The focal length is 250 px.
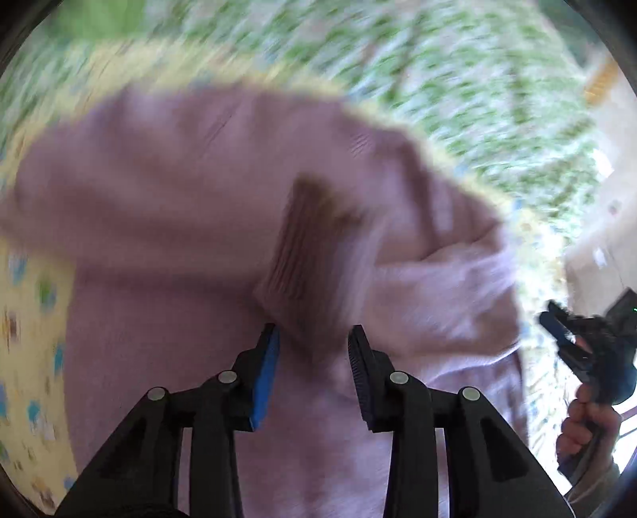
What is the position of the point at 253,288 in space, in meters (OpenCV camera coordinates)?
(-0.039, 0.014, 0.155)

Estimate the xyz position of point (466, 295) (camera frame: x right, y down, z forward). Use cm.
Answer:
(16.4, 3.1, 22.6)

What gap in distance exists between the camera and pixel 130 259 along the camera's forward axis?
12.8 cm

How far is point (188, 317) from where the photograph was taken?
132mm

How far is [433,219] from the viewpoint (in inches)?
9.59

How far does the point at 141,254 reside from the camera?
0.13 meters

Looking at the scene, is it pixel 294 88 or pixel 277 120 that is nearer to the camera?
pixel 277 120

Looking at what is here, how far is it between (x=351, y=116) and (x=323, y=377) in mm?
271

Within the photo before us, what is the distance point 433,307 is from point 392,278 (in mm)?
52

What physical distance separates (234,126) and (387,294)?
0.677 ft

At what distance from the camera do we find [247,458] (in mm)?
107

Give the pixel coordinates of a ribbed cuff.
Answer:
(307,275)

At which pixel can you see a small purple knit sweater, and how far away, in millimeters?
[179, 223], 151 millimeters

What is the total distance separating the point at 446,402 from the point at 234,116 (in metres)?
0.27

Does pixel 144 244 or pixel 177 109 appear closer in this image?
pixel 144 244

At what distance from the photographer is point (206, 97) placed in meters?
0.20

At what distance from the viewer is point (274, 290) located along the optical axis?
0.14 m

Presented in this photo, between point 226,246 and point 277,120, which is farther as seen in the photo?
point 277,120

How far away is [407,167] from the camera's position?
240 mm
